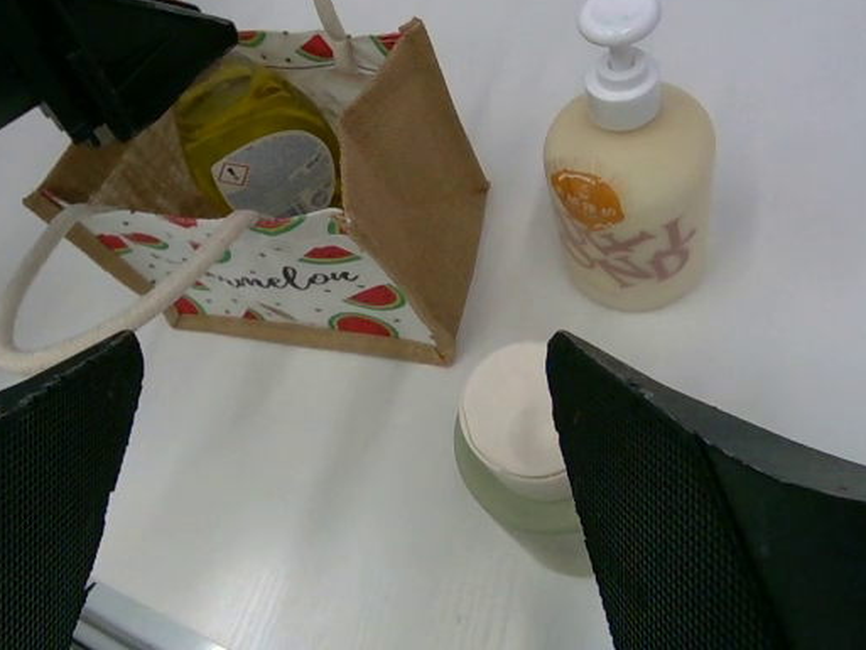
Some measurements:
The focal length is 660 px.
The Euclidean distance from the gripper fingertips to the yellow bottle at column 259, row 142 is twenty-six centimetres.
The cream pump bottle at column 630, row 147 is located nineteen centimetres from the end effector's fingertips.
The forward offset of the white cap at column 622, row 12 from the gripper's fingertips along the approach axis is fifteen centimetres.
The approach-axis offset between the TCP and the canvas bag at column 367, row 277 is thirteen centimetres.
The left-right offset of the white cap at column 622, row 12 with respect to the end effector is ten centimetres right.
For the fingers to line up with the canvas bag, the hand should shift one centimetre right.
